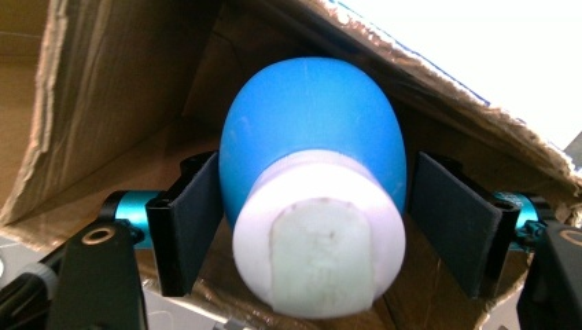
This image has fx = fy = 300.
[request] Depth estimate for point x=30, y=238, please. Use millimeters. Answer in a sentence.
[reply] The camera's distance to point x=30, y=238 comes out to 86 millimetres.
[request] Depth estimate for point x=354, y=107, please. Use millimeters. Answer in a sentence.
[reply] The camera's distance to point x=354, y=107 comes out to 63 millimetres.
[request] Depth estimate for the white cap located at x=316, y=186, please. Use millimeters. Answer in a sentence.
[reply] The camera's distance to the white cap located at x=316, y=186 comes out to 43 millimetres.
